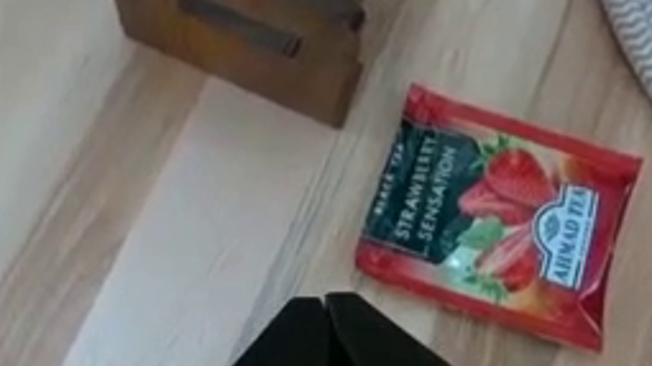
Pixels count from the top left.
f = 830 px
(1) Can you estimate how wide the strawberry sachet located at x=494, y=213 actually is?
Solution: It's about 73 millimetres across.
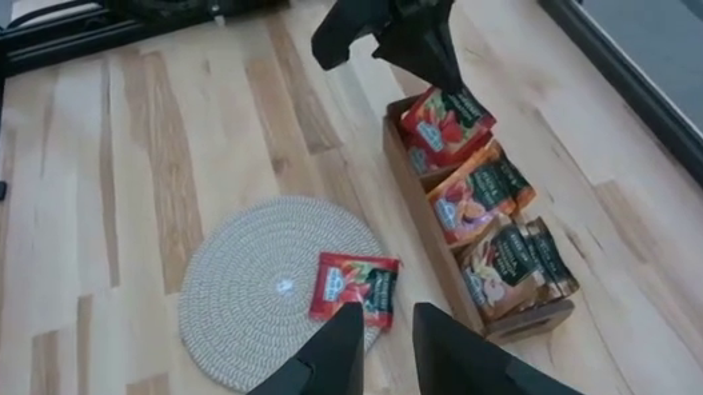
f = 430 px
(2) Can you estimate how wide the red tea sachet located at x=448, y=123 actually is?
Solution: It's about 66 millimetres across.
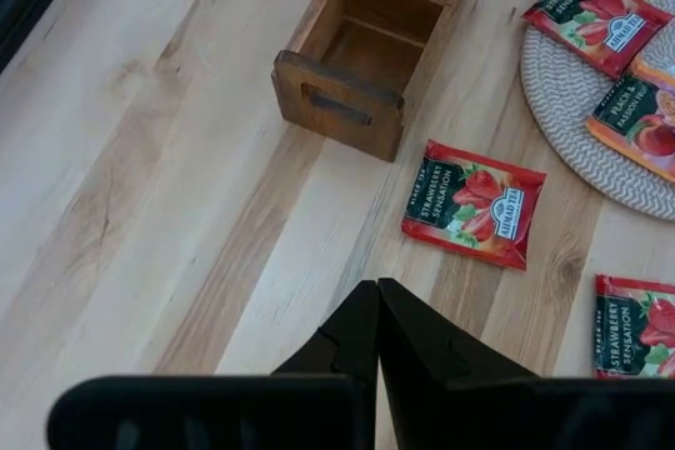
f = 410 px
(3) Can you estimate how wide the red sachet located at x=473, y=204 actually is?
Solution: It's about 72 millimetres across.
